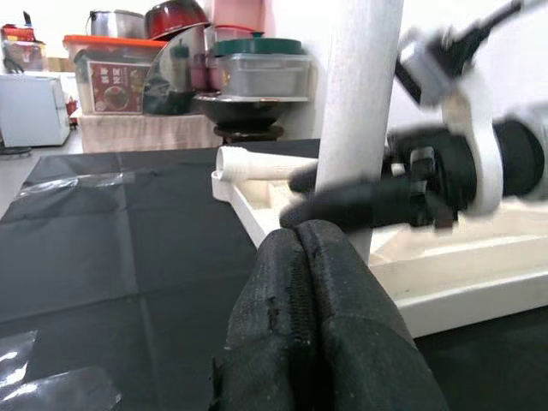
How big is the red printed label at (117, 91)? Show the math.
Real span ≈ 15.7 cm
Edge pixels: (116, 112), (119, 63)
Span in pixels = √((119 - 116)² + (112 - 63)²) = 49 px
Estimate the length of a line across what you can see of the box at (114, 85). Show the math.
Real span ≈ 23.7 cm
Edge pixels: (114, 38), (114, 113)
Span in pixels = 113 - 38 = 75 px
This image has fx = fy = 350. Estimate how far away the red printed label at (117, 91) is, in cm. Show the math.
Distance from the camera = focal length × real span / span in pixels = 350 × 15.7 / 49 = 112.1 cm
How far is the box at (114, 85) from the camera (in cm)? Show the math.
Distance from the camera = focal length × real span / span in pixels = 350 × 23.7 / 75 = 110.6 cm
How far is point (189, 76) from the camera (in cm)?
133.3
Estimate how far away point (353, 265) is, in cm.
7.1
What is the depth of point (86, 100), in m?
1.144
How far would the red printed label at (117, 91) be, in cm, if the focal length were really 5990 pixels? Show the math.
Distance from the camera = focal length × real span / span in pixels = 5990 × 15.7 / 49 = 1919.2 cm
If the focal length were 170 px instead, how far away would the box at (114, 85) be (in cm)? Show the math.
Distance from the camera = focal length × real span / span in pixels = 170 × 23.7 / 75 = 53.7 cm
